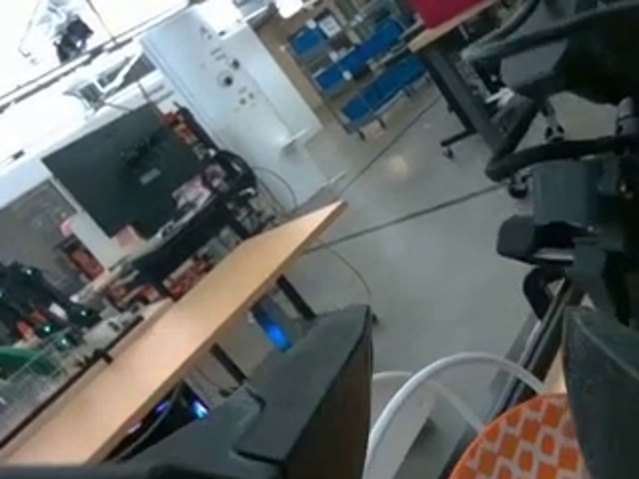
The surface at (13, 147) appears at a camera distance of 455 cm.
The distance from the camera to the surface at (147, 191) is 299 cm.
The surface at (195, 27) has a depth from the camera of 534 cm.
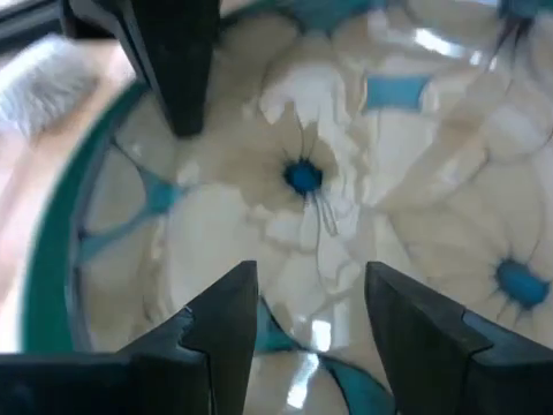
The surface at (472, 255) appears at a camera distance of 13 cm.
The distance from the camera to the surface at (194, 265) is 15 cm.
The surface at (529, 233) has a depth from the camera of 13 cm.
